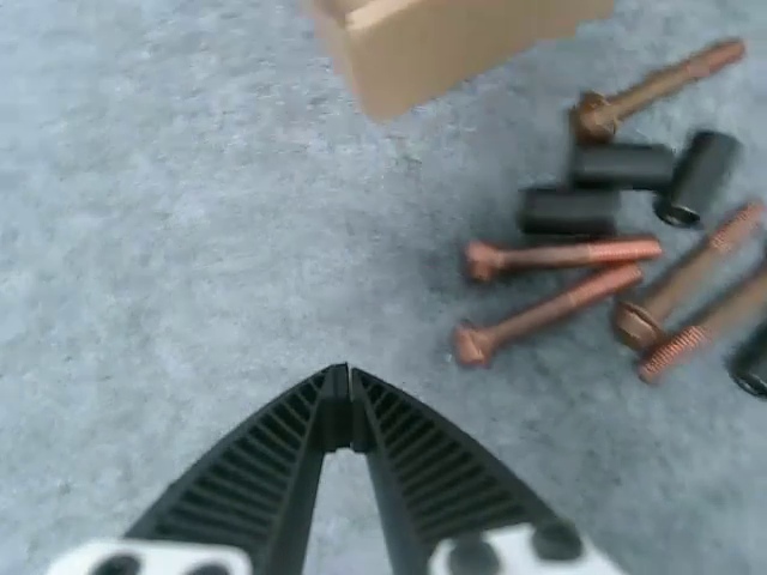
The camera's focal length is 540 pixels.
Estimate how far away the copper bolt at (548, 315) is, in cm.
20.7
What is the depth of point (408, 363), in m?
0.216
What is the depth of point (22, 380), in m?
0.235
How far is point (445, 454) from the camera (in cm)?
9.8
